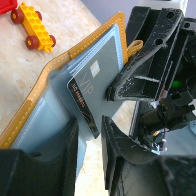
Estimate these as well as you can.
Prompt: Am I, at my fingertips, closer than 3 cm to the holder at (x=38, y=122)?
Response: No

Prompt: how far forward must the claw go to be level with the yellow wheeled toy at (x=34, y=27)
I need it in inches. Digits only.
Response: 10.2

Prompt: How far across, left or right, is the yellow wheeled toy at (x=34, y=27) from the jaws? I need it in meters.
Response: 0.118 left

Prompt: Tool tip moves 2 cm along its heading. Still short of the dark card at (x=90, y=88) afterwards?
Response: No

